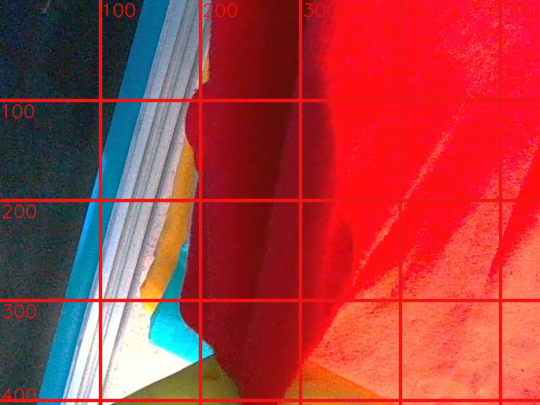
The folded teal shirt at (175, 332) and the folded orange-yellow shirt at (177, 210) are 3 inches apart.
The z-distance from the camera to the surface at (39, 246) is 12 inches.
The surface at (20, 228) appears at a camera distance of 11 inches.
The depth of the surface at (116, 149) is 14 inches.
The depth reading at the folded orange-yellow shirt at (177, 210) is 10 inches.
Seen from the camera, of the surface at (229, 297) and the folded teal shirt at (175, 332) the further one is the folded teal shirt at (175, 332).
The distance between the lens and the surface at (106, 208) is 14 inches.
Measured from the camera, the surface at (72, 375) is 14 inches away.
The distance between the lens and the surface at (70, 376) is 14 inches.
